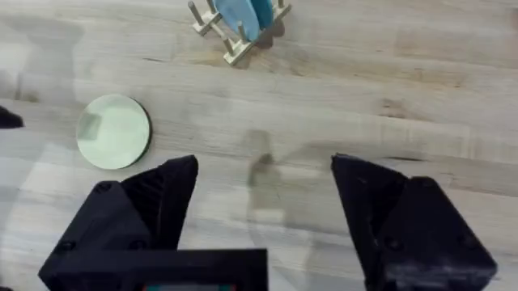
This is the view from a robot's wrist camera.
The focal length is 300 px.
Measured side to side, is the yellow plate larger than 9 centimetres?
yes
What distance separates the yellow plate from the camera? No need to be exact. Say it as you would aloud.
forty-six centimetres
